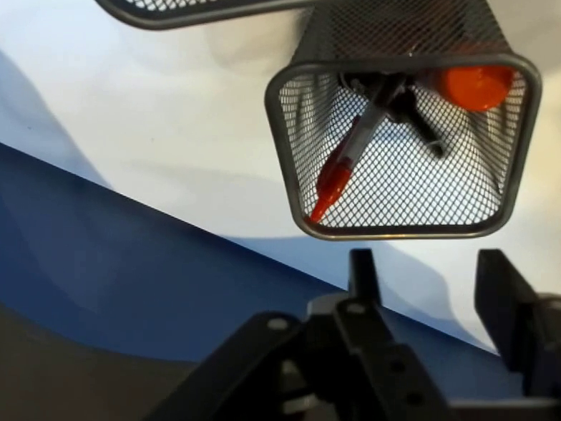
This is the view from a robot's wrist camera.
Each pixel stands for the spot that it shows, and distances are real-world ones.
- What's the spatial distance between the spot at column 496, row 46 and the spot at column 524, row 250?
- 27.6 cm
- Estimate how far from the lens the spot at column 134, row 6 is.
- 17.1 cm
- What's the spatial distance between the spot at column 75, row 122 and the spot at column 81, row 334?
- 14.5 cm
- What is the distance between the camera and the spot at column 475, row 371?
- 51.5 cm
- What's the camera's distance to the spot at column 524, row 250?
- 41.0 cm
